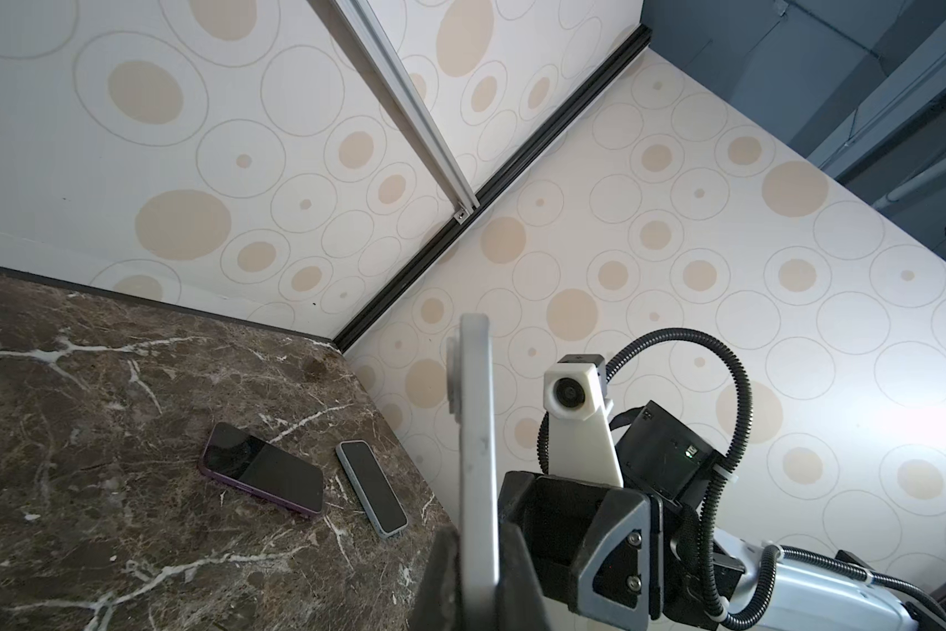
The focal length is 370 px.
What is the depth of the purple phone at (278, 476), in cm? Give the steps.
Physical size ≈ 14.2 cm
Edges: (206, 445), (322, 496)
Size in pixels = √((322 − 206)² + (496 − 445)²) = 127 px
Distance from the camera = focal length × physical size / size in pixels = 370 × 14.2 / 127 = 41.4 cm
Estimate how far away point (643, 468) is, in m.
0.292
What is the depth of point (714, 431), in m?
0.685
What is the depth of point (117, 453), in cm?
32.7
